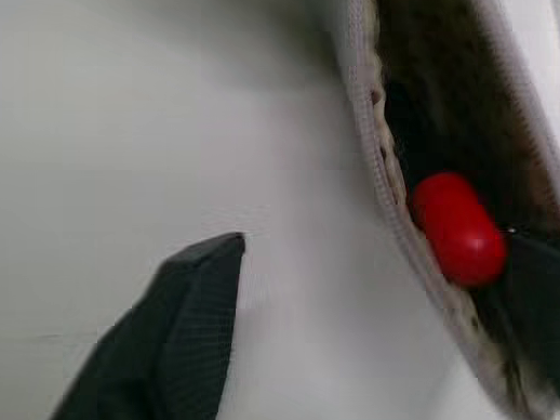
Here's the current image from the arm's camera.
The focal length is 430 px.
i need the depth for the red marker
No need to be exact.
Close to 10 cm.

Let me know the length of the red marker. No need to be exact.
Approximately 3 cm.

